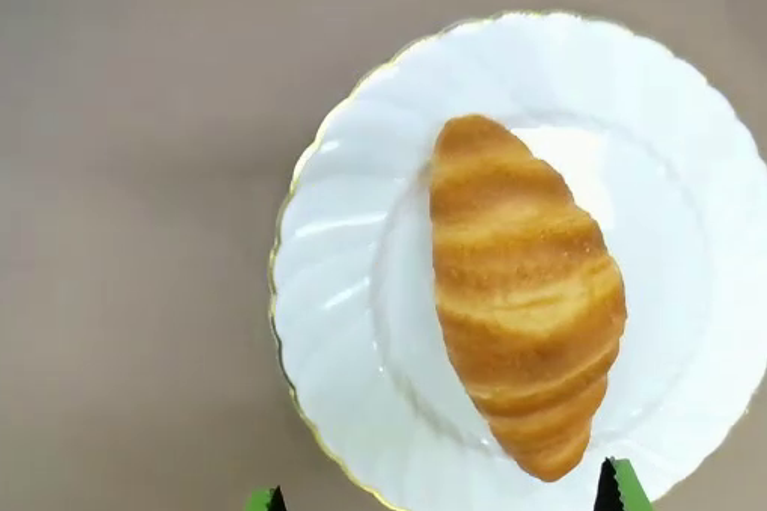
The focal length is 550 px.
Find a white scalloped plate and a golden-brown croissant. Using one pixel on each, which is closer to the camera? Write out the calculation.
White scalloped plate: at (698, 210), depth ≈ 20.2 cm
Golden-brown croissant: at (525, 291), depth ≈ 17.3 cm
Compare the depths: 17.3 < 20.2
Closer to the camera: golden-brown croissant
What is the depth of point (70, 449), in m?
0.24
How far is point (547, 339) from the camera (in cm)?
17.4
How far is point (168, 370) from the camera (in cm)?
22.7
